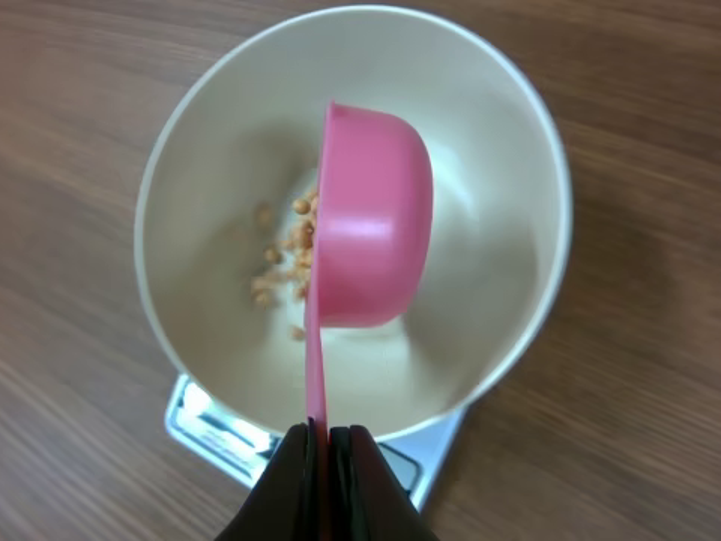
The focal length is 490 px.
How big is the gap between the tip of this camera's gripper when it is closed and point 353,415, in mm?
97

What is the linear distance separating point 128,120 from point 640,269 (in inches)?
13.29

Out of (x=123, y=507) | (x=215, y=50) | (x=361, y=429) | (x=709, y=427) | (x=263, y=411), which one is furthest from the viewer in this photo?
(x=215, y=50)

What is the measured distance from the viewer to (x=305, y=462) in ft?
0.247

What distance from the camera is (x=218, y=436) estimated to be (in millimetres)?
273

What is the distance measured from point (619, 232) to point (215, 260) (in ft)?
0.663

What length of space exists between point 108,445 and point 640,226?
339 millimetres

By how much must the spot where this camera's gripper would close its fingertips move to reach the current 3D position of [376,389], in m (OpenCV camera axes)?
(0.013, 0.017, 0.119)

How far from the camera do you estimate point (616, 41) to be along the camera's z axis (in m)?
0.264

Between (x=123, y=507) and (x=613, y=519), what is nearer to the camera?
(x=613, y=519)

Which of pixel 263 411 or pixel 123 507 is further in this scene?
pixel 123 507

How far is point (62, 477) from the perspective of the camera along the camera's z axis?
0.315 m

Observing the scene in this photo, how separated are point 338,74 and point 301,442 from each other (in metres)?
0.181

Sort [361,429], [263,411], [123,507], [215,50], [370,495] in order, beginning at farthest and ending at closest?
[215,50], [123,507], [263,411], [361,429], [370,495]

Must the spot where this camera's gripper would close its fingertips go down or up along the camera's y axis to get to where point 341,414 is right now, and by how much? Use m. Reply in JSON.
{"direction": "down", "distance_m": 0.022}

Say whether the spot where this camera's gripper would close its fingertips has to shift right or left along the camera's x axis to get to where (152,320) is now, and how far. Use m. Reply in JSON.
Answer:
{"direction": "left", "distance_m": 0.079}

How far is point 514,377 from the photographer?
25.3cm

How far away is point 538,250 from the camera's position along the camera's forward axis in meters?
0.177

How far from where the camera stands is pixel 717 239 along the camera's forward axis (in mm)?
240

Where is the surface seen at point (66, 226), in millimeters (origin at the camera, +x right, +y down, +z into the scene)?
(-216, -33, 342)

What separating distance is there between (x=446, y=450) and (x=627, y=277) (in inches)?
4.83

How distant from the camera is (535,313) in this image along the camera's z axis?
0.160 metres

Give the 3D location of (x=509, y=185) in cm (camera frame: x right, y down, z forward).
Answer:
(6.2, -3.5, 20.6)

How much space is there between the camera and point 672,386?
236 mm

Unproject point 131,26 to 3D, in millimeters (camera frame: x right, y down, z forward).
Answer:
(-173, -184, 353)

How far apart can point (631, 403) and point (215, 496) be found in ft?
0.761

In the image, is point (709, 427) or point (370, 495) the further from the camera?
point (709, 427)
